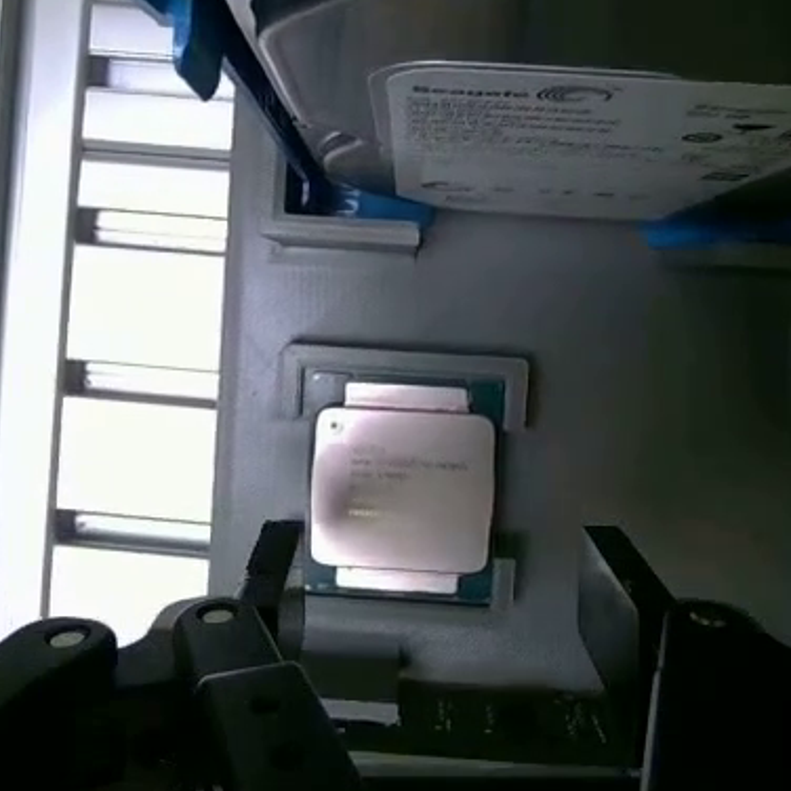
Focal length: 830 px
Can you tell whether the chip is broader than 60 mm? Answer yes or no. No
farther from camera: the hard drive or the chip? The chip
